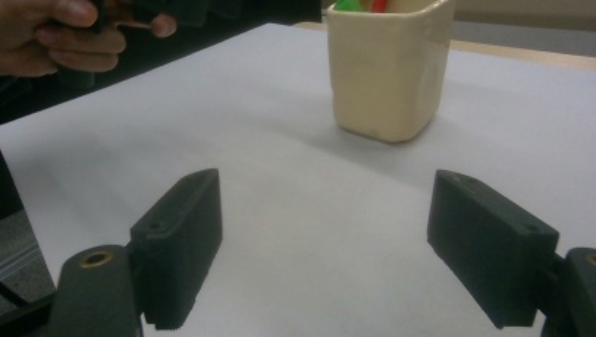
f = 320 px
Does the camera see the spot at [190, 238] from a shorter distance than the spot at [589, 239]?
(A) Yes (B) No
A
Which has more distance from the camera: the spot at [517, 273] or the spot at [288, 156]?
(A) the spot at [517, 273] (B) the spot at [288, 156]
B
Which one is closer up, the spot at [9, 57] or the spot at [567, 30]?
(A) the spot at [9, 57] (B) the spot at [567, 30]
A
Distance between the spot at [288, 156] and the spot at [567, 30] please
(A) 60.1 inches (B) 34.4 inches
A
Is the spot at [589, 238] at less than 20 inches from the camera?
(A) Yes (B) No
A
